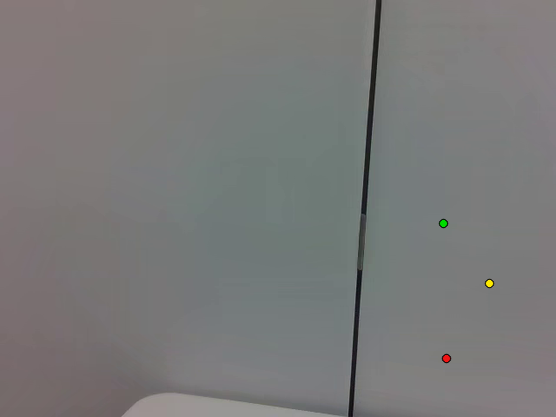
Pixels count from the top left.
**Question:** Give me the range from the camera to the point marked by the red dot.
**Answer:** 44.3 cm

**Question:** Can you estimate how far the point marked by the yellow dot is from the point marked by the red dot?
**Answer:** 7.3 cm

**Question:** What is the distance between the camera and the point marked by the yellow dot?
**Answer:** 42.4 cm

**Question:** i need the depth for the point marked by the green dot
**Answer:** 41.7 cm

